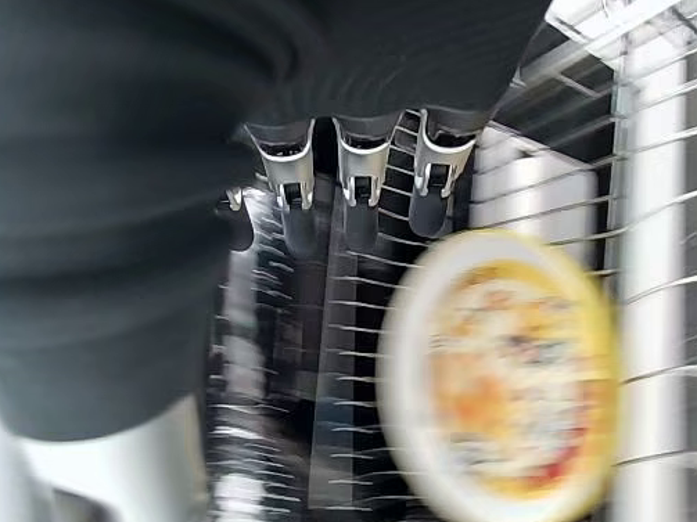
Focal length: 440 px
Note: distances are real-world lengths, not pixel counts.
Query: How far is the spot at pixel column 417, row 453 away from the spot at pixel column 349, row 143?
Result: 239 mm
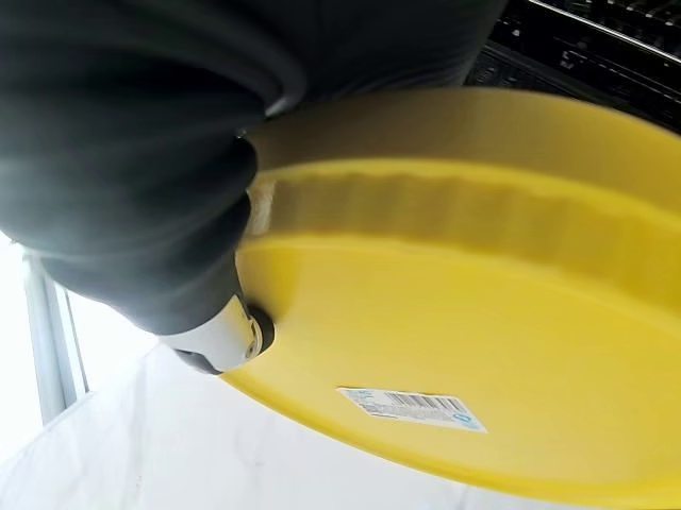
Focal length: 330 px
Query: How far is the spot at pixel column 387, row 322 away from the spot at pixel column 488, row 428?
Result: 85 mm
